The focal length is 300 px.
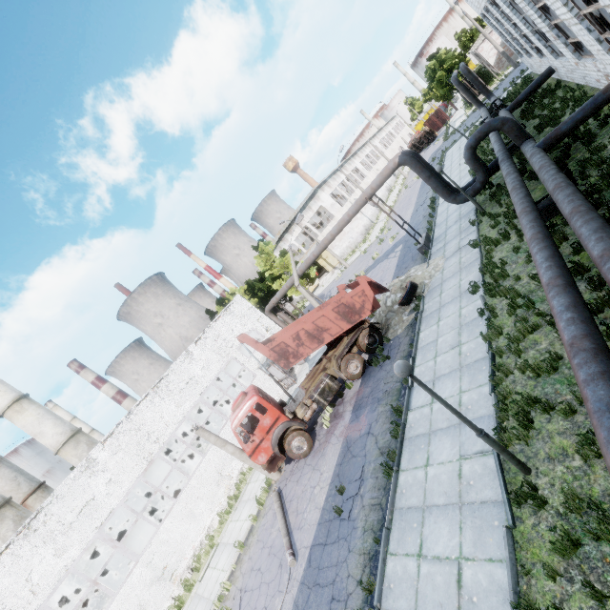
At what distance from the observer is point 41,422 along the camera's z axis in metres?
29.8

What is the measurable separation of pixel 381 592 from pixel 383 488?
2366 millimetres

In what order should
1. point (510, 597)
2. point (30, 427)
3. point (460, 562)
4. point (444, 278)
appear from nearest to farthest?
point (510, 597), point (460, 562), point (444, 278), point (30, 427)

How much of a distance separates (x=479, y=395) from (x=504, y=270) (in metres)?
4.93

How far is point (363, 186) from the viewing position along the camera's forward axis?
168ft

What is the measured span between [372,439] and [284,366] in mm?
4855

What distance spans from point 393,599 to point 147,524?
30892 mm

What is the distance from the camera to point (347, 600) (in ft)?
23.9

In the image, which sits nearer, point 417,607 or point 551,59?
point 417,607

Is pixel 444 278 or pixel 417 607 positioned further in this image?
pixel 444 278

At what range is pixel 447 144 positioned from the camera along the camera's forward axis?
40.3 metres

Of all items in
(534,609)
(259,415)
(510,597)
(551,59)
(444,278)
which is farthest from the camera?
(551,59)

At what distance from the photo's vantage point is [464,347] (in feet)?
32.7

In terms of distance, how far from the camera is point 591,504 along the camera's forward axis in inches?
191

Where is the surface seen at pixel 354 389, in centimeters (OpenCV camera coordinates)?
(234, 403, 1457)

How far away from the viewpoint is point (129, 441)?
17109 millimetres

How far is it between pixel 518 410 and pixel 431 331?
6.09m

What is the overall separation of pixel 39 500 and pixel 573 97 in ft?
304

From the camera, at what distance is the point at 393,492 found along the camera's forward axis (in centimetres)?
823

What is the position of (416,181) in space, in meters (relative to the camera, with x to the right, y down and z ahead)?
(14.87, -16.39, 40.50)

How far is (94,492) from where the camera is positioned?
15.3 m

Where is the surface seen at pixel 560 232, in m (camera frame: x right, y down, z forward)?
(7.78, -2.22, 9.27)

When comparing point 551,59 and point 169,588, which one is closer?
point 169,588
